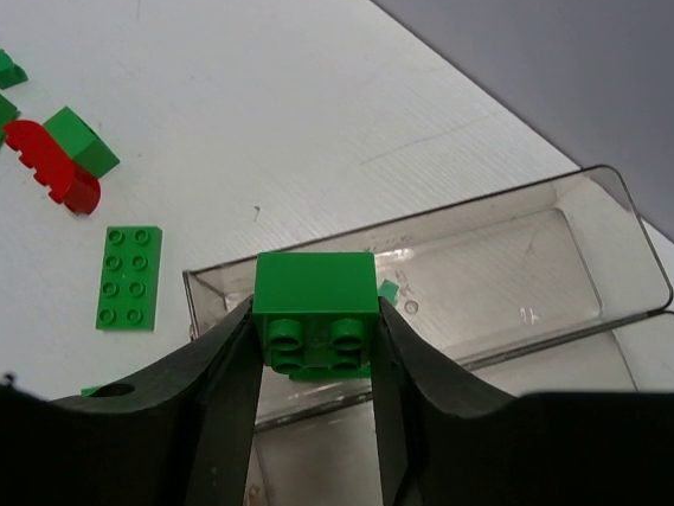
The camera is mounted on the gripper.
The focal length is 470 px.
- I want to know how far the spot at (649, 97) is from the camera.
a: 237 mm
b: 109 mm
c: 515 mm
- a
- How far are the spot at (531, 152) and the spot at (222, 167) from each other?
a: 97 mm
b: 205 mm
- b
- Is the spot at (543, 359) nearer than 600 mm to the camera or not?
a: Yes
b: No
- a
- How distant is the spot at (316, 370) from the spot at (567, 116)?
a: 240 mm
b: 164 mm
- a
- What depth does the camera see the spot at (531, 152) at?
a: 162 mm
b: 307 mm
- b
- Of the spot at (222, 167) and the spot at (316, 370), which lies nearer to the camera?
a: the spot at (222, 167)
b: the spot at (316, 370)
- b
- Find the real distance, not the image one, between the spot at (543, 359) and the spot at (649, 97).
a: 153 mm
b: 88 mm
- a
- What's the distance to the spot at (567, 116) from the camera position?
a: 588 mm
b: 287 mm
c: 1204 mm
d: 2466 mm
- b
